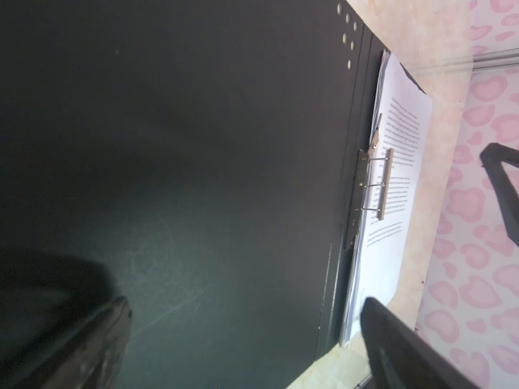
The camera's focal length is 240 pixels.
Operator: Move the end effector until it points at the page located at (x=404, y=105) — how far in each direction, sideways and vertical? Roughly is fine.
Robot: right: 20 cm, up: 2 cm
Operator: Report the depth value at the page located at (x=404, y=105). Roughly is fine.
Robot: about 30 cm
